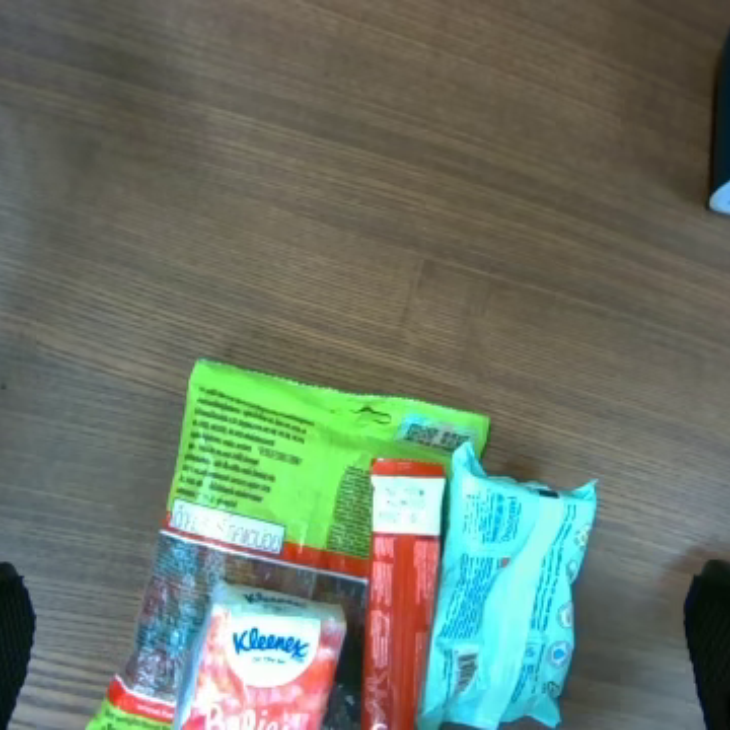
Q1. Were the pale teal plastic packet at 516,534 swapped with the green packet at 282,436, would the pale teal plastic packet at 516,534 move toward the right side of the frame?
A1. No.

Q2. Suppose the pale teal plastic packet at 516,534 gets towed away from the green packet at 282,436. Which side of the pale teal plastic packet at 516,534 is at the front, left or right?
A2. Right.

